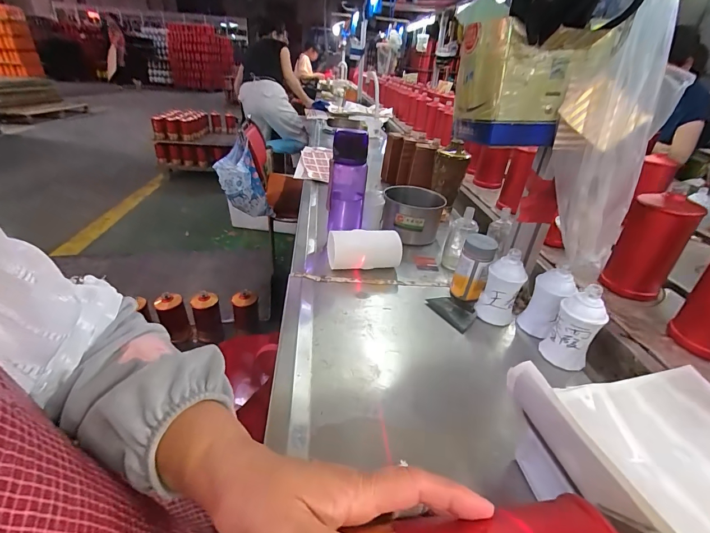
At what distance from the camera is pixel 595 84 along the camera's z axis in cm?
40.3

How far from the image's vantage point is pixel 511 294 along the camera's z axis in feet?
1.738

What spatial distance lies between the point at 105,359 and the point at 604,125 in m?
0.550

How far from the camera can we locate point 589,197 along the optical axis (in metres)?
0.416

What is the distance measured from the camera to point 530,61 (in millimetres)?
393

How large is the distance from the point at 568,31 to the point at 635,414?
39.9cm

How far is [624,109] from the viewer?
39.1 cm

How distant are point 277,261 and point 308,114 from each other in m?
1.087

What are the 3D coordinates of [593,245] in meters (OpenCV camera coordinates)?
(0.291, -0.026, 0.421)

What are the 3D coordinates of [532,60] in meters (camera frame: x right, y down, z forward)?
(0.200, -0.232, 0.391)

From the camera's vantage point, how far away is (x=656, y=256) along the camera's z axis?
577mm

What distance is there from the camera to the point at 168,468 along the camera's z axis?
226 mm

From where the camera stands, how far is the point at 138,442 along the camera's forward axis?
22.2 centimetres

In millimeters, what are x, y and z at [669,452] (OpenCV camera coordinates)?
(288, 170, 317)

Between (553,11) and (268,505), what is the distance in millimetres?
475

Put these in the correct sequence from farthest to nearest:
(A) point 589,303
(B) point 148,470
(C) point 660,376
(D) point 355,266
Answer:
(D) point 355,266, (A) point 589,303, (C) point 660,376, (B) point 148,470

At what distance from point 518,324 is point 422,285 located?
0.172 meters

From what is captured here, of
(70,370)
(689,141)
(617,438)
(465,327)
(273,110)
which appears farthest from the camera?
(273,110)

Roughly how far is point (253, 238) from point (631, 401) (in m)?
2.176

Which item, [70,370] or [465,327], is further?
[465,327]

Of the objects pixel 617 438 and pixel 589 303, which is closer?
pixel 617 438

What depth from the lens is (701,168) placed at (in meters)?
1.671

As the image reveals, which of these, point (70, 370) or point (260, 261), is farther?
point (260, 261)
